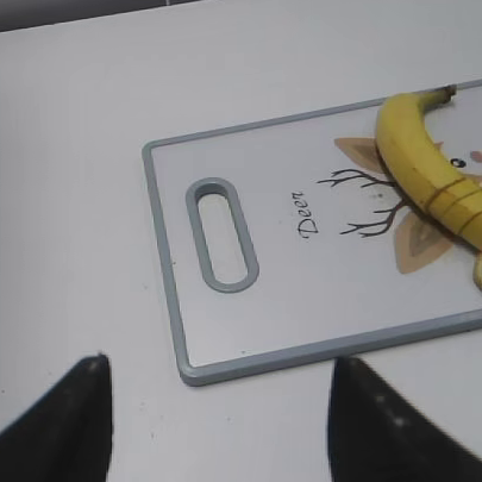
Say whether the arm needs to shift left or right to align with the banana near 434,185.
right
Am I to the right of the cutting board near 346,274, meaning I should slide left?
No
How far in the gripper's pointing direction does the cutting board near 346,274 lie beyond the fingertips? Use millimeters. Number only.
255
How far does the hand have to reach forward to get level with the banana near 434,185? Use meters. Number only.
0.282
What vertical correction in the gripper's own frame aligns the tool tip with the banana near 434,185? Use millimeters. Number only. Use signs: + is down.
32
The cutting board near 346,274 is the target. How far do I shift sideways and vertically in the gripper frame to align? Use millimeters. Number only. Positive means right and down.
(89, 86)
